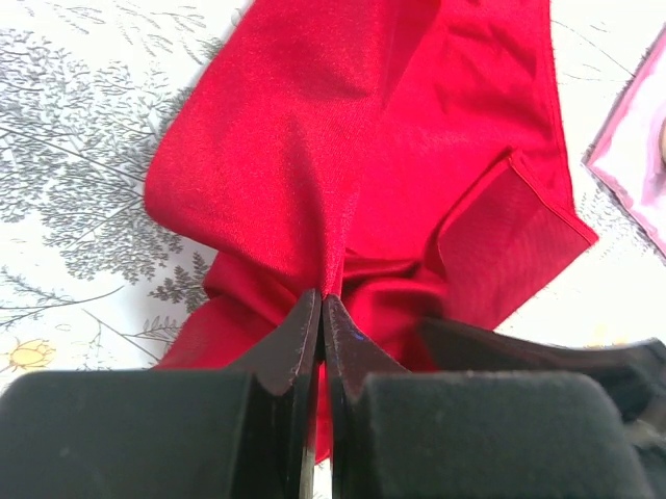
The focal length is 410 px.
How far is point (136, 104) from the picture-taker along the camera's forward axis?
17.9 cm

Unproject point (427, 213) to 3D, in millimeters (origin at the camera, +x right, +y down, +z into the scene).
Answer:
(65, -25, 261)

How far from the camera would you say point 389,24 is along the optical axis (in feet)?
0.651

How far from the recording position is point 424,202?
0.842 feet

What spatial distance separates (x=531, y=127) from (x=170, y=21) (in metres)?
0.219

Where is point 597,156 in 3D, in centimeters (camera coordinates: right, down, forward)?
(19.4, -6.9, 28.6)

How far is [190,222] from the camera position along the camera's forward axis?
0.185m

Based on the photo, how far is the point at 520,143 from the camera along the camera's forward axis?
264 mm

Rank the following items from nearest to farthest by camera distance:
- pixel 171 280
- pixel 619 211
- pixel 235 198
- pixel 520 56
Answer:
1. pixel 235 198
2. pixel 171 280
3. pixel 520 56
4. pixel 619 211

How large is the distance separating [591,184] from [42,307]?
0.368 m

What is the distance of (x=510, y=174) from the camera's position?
0.889ft

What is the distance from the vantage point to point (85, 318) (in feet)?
0.675

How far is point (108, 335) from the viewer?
0.701 ft

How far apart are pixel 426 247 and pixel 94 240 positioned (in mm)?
194

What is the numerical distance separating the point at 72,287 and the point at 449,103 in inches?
8.92

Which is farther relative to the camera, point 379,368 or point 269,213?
point 269,213

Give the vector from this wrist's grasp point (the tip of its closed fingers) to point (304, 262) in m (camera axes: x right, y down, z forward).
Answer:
(-0.008, -0.014, 0.033)

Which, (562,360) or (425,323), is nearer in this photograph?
(562,360)

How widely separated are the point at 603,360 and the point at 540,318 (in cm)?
16.5

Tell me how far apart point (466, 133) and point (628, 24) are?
0.135 m

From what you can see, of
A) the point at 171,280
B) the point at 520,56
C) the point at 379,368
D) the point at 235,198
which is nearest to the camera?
the point at 379,368

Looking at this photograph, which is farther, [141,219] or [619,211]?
[619,211]

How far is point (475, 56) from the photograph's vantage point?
0.230m

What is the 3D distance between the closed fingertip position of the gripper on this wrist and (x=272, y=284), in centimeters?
5.2

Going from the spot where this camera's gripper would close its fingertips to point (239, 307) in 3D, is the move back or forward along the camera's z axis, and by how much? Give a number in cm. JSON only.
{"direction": "forward", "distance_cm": 5.4}

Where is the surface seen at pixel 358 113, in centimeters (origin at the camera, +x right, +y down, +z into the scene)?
(1.6, -6.8, 19.9)

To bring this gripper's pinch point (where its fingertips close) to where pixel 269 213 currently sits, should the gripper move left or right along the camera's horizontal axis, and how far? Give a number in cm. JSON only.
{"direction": "left", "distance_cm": 2.5}
